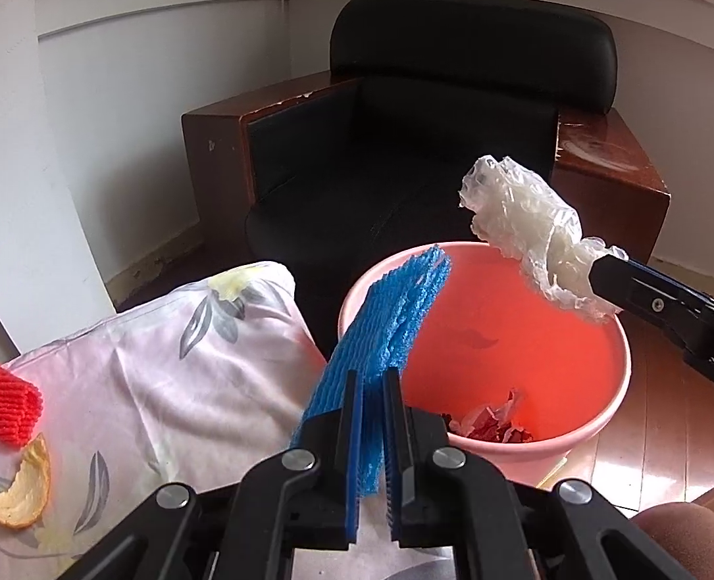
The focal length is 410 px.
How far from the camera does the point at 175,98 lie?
3.504 ft

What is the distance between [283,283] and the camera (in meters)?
0.39

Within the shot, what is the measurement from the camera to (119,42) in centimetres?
81.3

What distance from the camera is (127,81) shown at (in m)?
0.90

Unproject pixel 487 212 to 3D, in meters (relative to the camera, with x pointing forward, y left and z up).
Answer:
(0.177, -0.060, 0.036)

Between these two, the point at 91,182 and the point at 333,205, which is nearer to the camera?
the point at 333,205

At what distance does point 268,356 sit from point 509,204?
0.21 metres

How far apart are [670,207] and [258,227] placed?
4.029ft

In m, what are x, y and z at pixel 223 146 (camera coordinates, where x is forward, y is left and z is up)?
(0.743, 0.268, 0.283)

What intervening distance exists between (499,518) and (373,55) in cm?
117.9

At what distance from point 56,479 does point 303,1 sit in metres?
1.58

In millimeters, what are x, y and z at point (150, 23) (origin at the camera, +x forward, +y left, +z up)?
(863, 602, 754)

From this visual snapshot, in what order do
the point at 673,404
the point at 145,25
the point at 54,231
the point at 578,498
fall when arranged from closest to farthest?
the point at 578,498, the point at 54,231, the point at 673,404, the point at 145,25

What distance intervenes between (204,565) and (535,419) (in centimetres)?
40.6

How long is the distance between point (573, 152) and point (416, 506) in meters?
0.59

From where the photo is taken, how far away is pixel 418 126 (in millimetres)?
984

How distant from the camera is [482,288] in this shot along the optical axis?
0.39 m

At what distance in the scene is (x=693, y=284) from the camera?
1064mm

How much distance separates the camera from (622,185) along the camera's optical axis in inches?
17.50

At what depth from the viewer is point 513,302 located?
15.16 inches

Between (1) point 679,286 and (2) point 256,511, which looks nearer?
(2) point 256,511

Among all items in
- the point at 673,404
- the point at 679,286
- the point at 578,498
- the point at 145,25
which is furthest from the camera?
the point at 145,25

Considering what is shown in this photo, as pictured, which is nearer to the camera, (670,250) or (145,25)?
(145,25)
